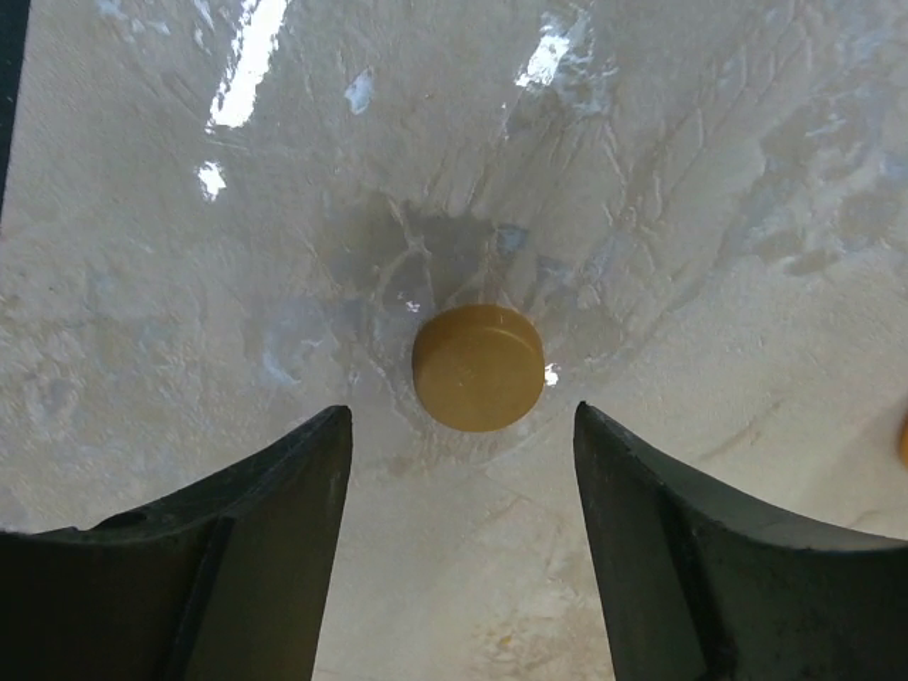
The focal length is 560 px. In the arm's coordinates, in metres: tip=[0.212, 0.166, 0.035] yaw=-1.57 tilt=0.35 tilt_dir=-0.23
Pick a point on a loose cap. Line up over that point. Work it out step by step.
Loose cap: at (477, 369)
Where the gripper would land: (455, 377)
Gap right in the image ≈ 0.007 m
Gap up in the image ≈ 0.002 m
Image right, in the arm's axes = (cos(yaw), sin(yaw)) = (cos(-1.57), sin(-1.57)) = (0.001, -1.000)
Image up, in the arm's axes = (-sin(yaw), cos(yaw)) = (1.000, 0.001)
Move = gap right × image right + gap up × image up = 0.007 × (0.001, -1.000) + 0.002 × (1.000, 0.001) = (0.002, -0.007) m
Goal = tip + move = (0.212, 0.166) + (0.002, -0.007) = (0.214, 0.159) m
Length of the move = √(0.002² + (-0.007)²) = 0.007 m
Already lined up (within 0.02 m)? 0.007 < 0.02, so yes
